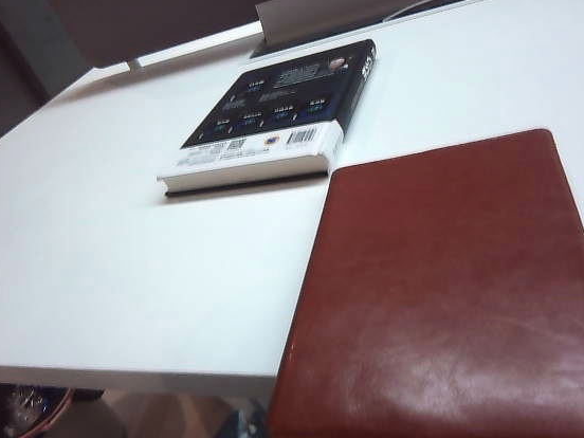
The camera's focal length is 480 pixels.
What distance separates the spot at (499,67) from the camera?
a) 45 centimeters
b) 23 centimeters
c) 90 centimeters
a)
please estimate depth for the spot at (146,110)
a) 186 centimeters
b) 73 centimeters
c) 116 centimeters
b)
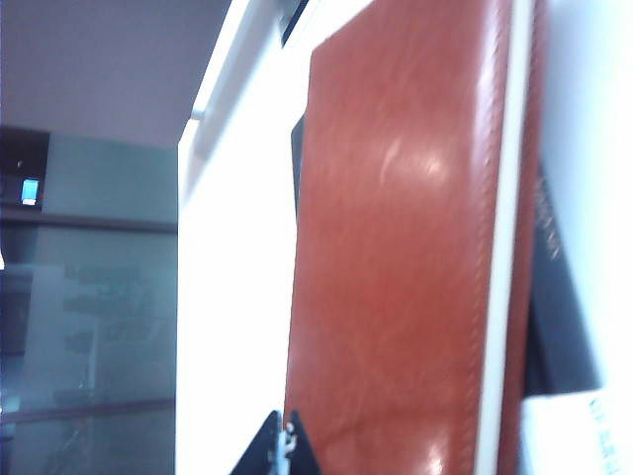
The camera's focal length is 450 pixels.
What distance separates the spot at (9,424) from the camera?
a) 236 centimeters
b) 122 centimeters
a)
please estimate depth for the spot at (474,102)
a) 14 centimeters
b) 24 centimeters
c) 40 centimeters
a)
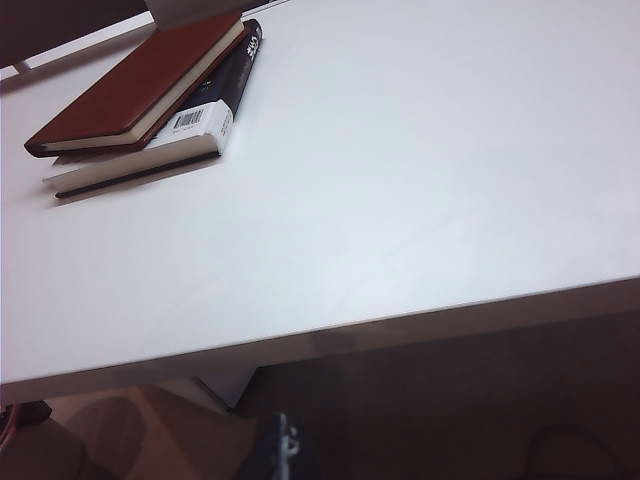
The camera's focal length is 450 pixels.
What distance separates the spot at (170,107) from the camera?
a) 41 centimeters
b) 66 centimeters
a)
please estimate depth for the spot at (5,105)
a) 41 centimeters
b) 73 centimeters
b)
